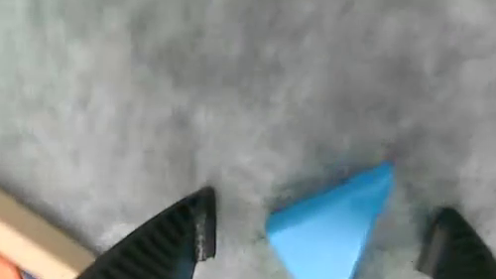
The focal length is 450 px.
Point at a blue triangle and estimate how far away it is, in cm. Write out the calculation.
Location: (329, 238)
Edges: (275, 211), (363, 250)
Apparent span = sqrt((363 - 275)^2 + (250 - 211)^2) = 96 px
Actual span: about 2.4 cm
Distance = focal length * actual span / apparent span = 450 * 2.4 / 96 = 11.2 cm
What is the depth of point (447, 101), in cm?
10.2
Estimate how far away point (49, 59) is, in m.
0.114
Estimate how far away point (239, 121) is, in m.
0.112
